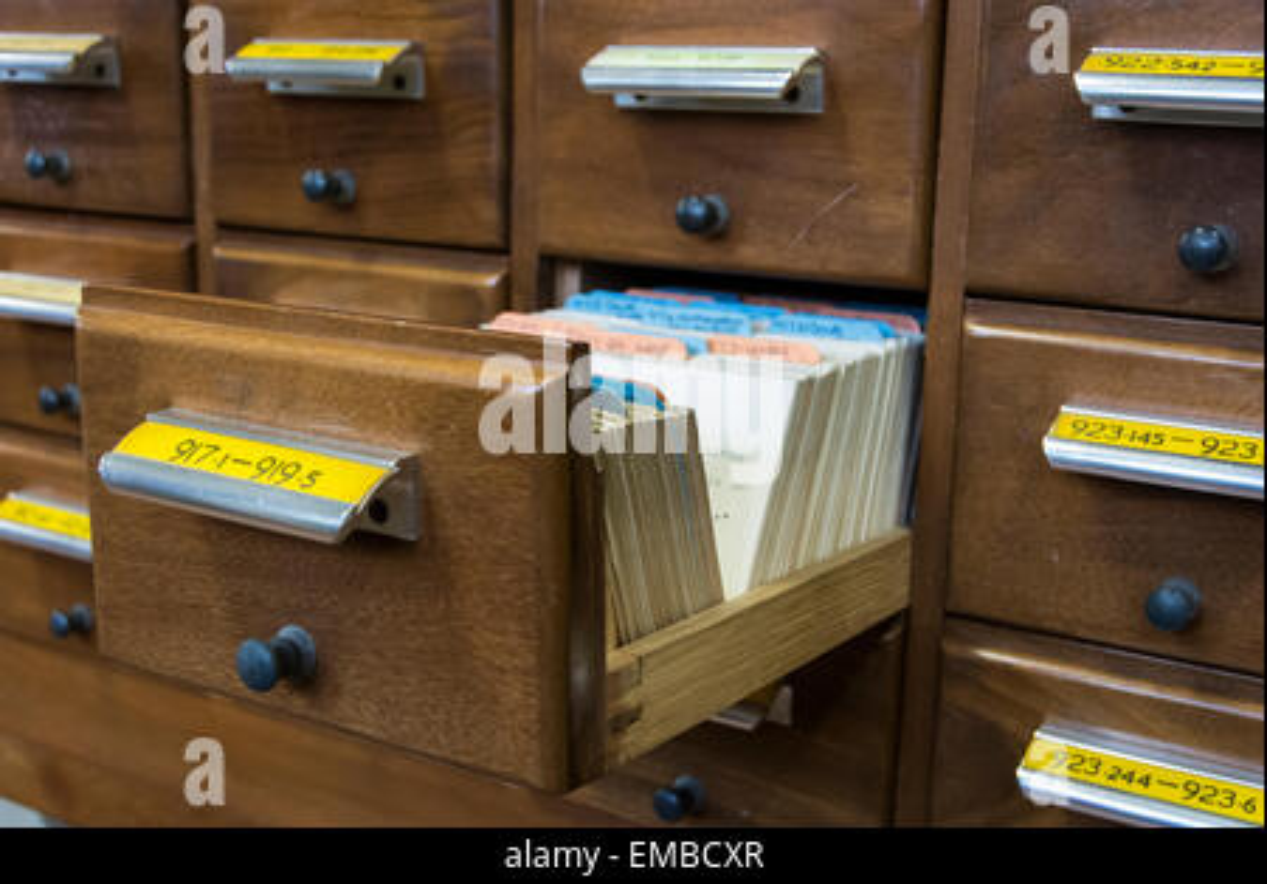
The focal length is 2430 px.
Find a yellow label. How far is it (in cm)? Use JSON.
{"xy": [254, 463], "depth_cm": 60.3}
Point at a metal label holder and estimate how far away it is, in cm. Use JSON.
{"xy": [266, 494], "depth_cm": 59.3}
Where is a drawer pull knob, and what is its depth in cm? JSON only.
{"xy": [277, 660], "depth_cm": 61.4}
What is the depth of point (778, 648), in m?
0.671
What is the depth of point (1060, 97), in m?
0.692
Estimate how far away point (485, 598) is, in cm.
58.4
